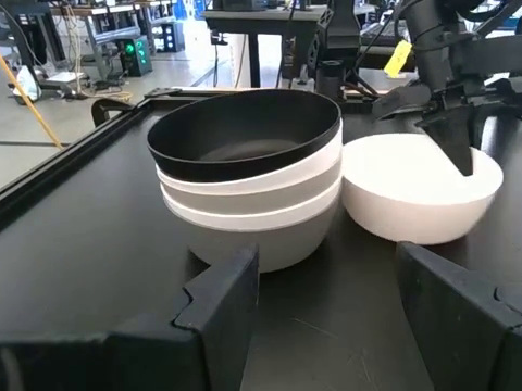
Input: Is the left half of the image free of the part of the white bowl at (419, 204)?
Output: yes
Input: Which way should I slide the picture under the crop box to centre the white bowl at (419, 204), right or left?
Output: left
